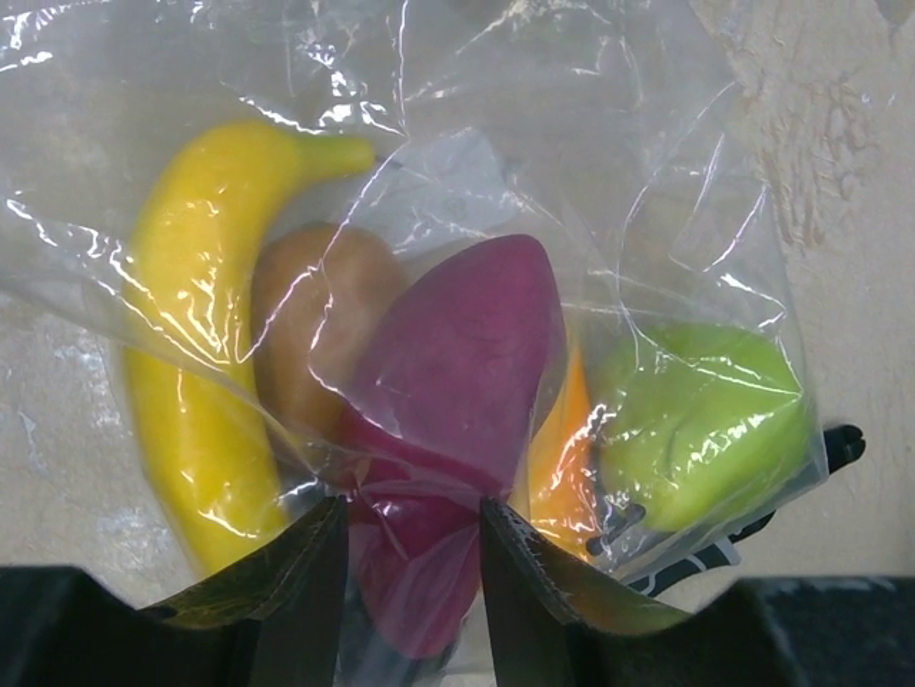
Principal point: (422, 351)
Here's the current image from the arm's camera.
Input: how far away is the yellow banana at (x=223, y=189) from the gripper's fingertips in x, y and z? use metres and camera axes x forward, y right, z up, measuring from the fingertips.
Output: 0.029, -0.054, 0.082
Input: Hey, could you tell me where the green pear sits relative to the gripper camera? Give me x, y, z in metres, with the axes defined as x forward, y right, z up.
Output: 0.191, 0.086, -0.013
